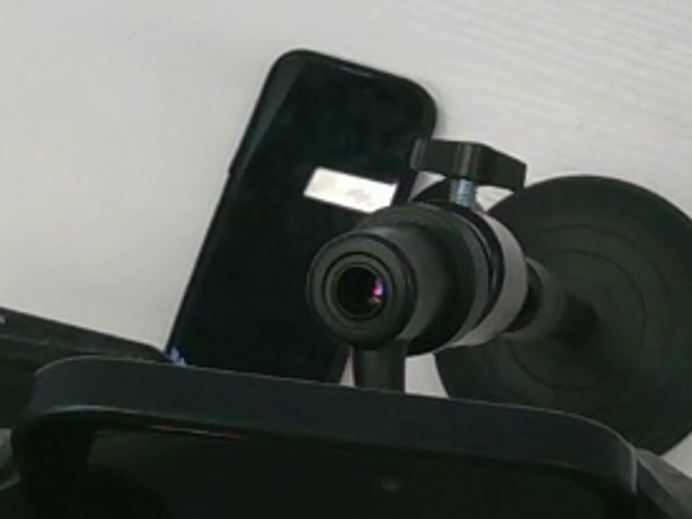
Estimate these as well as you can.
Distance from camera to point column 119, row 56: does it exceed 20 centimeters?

Yes.

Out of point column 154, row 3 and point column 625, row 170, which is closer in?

It looks like point column 625, row 170 is nearer.

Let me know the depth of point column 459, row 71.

45 centimeters from the camera.

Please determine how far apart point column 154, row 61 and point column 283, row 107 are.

Best guess: 7 centimeters.

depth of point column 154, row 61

The depth is 49 centimeters.

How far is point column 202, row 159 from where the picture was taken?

The camera is 48 centimeters from point column 202, row 159.

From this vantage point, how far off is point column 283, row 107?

About 46 centimeters.

